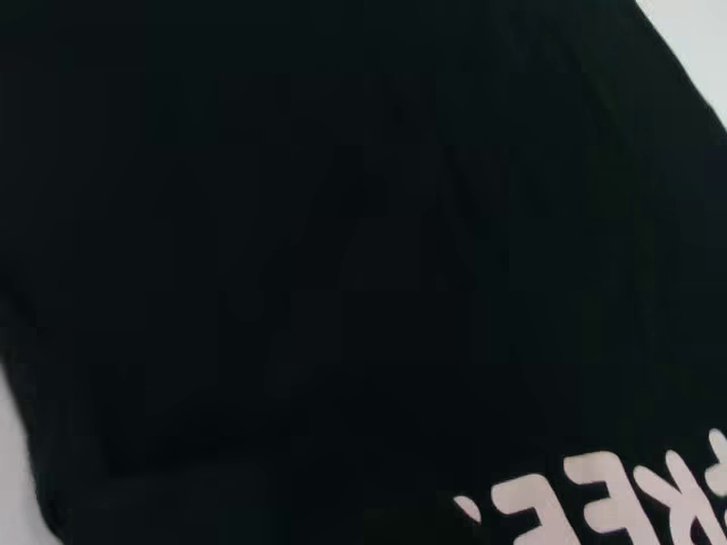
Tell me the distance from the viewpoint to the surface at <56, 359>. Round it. 24 centimeters
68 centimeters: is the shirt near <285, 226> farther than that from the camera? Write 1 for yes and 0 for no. 0
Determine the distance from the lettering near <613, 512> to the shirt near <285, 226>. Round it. 19 centimeters
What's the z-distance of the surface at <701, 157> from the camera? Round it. 48 centimeters
